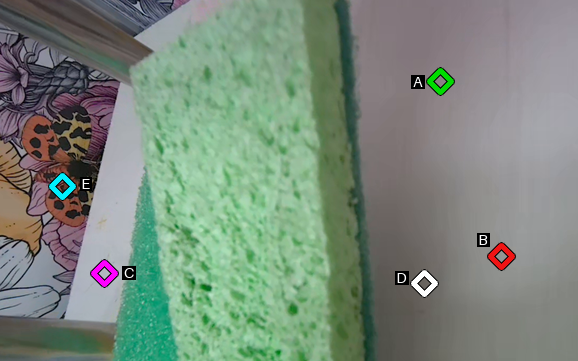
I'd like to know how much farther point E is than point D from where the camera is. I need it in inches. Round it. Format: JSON {"value_in": 18}
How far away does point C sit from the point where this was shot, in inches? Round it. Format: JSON {"value_in": 17}
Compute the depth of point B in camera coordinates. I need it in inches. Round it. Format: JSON {"value_in": 4}
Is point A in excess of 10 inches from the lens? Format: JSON {"value": false}
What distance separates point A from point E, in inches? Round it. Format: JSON {"value_in": 22}
